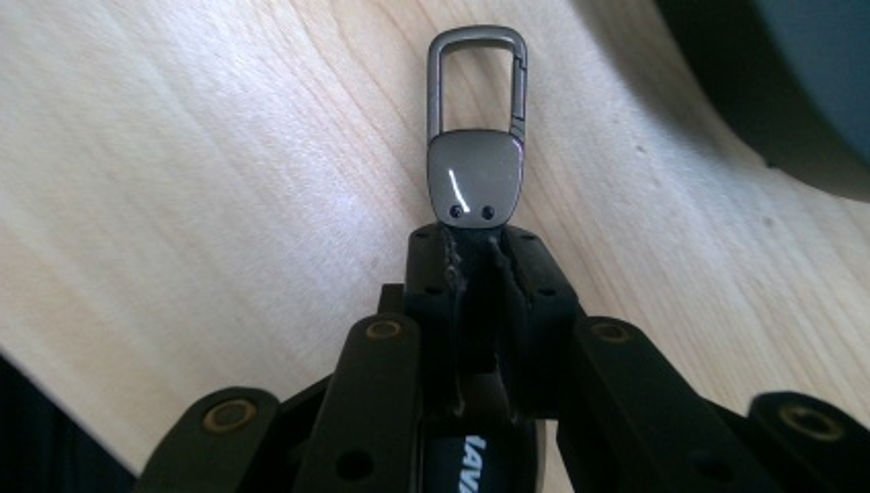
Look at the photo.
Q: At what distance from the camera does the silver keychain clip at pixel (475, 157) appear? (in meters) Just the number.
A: 0.083
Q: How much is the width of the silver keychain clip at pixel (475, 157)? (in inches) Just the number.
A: 0.7
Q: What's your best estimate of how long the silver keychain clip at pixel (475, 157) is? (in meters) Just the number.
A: 0.036
